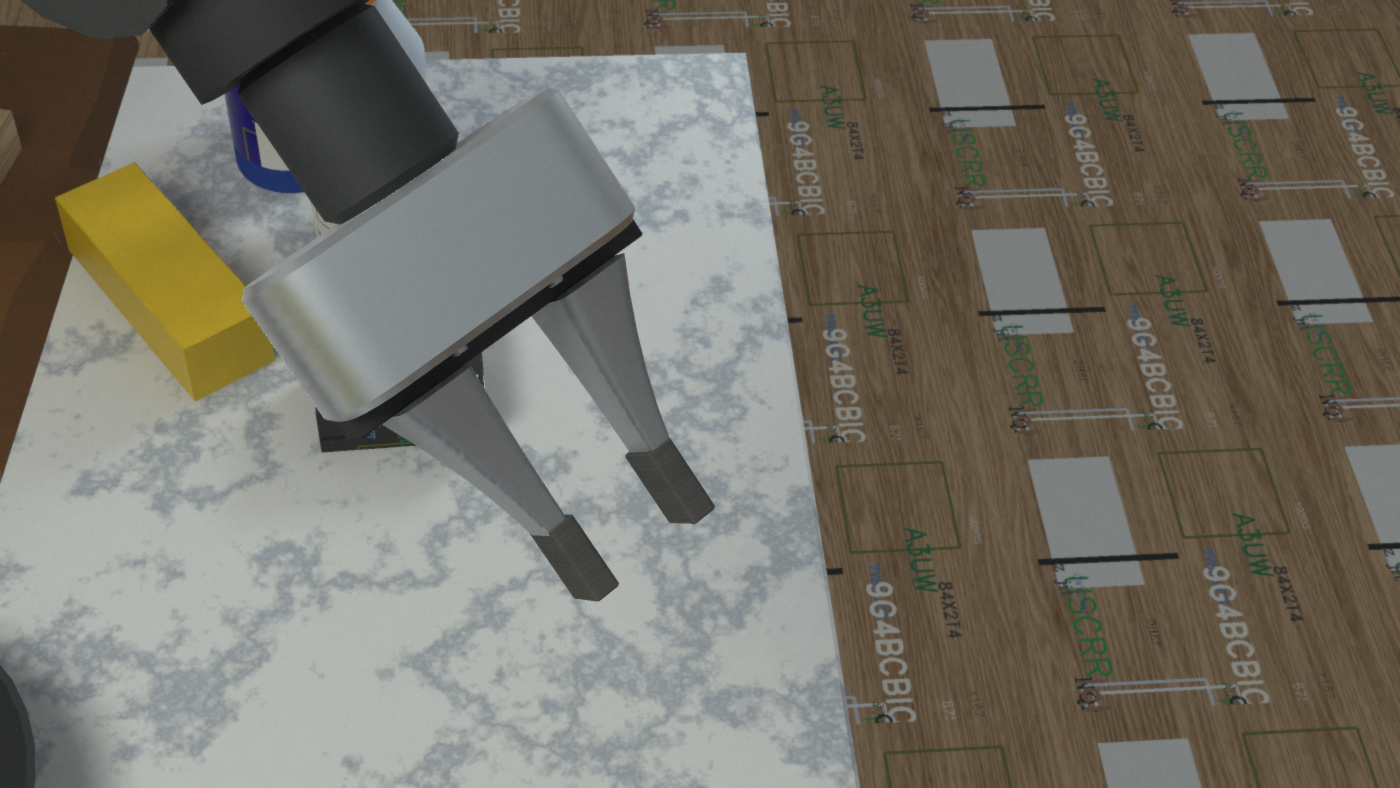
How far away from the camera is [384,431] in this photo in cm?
87.1

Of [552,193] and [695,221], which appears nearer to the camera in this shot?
[552,193]

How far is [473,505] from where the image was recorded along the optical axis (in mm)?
862

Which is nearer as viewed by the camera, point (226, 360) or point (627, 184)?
point (226, 360)

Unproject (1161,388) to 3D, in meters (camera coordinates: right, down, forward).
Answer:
(0.447, -0.005, 1.968)

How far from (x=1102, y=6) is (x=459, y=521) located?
5.514 ft

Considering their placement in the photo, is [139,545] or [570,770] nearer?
[570,770]

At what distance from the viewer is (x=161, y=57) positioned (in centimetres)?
222.7

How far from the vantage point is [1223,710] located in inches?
68.07

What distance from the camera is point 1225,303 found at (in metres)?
2.047

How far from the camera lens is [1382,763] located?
170.1 centimetres

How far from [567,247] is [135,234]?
0.413 m

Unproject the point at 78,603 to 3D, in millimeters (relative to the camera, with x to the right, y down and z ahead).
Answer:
(-251, 85, 821)

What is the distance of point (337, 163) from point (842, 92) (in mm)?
1736

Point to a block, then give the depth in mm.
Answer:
(164, 280), 891 mm

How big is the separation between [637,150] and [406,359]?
48.9cm

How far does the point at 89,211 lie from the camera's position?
0.917 metres

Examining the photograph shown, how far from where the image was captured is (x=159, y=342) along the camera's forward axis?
89.3cm
